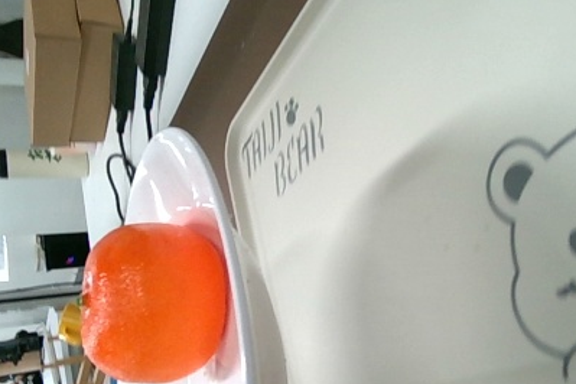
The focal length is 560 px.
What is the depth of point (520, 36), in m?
0.23
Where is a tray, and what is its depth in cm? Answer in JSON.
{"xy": [490, 147], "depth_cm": 24.5}
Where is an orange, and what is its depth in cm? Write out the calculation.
Location: (156, 285)
Endpoints: (154, 224), (154, 381)
Span in pixels = 381 − 224 = 157 px
True span ≈ 6.6 cm
Distance from the camera = focal length × true span / span in pixels = 560 × 6.6 / 157 = 23.5 cm
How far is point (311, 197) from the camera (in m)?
0.38
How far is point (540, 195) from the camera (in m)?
0.22
